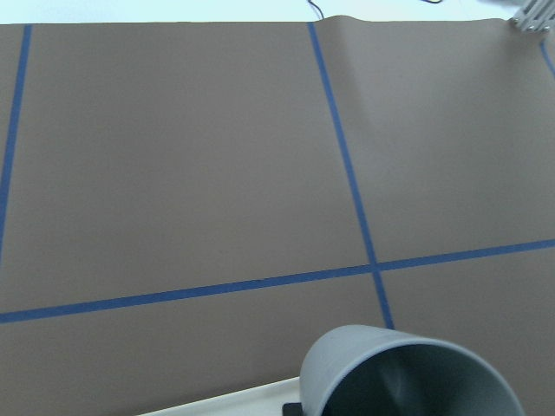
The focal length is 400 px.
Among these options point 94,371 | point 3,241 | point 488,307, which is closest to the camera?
point 94,371

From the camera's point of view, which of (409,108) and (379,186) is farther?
(409,108)

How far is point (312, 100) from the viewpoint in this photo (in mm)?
561

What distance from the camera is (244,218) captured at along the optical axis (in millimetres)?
470

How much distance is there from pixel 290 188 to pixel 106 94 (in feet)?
0.877

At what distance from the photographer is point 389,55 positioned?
0.623 meters

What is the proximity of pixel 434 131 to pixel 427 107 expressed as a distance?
0.042m

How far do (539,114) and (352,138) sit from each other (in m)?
0.312

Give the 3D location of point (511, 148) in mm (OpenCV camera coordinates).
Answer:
(334, -88, 576)

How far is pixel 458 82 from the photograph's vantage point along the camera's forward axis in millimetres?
618

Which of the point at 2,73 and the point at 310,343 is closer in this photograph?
the point at 310,343

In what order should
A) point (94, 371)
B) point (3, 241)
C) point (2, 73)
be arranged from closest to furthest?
point (94, 371)
point (3, 241)
point (2, 73)

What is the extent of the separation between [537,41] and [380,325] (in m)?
0.588

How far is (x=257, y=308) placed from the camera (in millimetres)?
427

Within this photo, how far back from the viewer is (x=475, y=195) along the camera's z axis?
1.744 ft

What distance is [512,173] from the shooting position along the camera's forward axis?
55.7cm

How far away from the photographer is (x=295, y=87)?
0.568 m

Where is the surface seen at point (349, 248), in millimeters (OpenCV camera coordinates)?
(84, 45, 473)

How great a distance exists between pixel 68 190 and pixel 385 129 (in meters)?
0.408

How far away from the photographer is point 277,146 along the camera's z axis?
0.520 m

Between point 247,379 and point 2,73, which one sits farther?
point 2,73

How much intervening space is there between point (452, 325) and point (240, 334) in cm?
23.6

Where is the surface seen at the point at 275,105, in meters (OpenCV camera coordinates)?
(-0.004, -0.143, 0.549)
